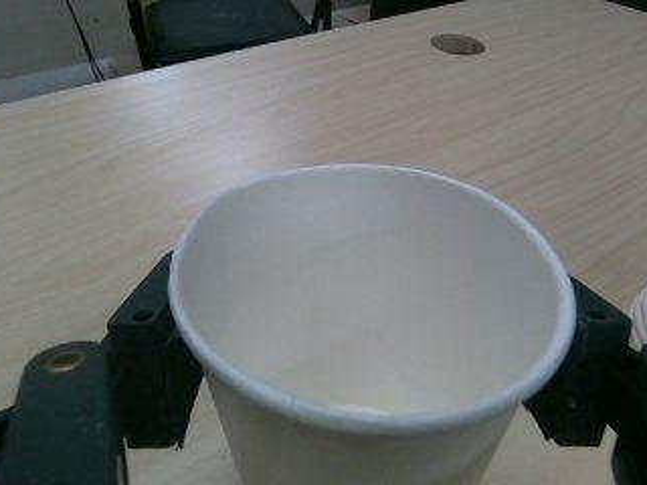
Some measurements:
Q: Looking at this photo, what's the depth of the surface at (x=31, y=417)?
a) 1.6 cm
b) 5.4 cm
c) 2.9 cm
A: b)
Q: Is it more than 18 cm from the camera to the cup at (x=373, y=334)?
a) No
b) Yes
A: a)
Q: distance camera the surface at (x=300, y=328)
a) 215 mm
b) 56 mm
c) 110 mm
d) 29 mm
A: c)
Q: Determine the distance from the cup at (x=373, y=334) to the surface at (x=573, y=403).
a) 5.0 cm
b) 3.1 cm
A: a)
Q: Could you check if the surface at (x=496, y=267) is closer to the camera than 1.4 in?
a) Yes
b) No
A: b)
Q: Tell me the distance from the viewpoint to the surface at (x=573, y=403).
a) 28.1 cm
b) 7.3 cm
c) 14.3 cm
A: b)
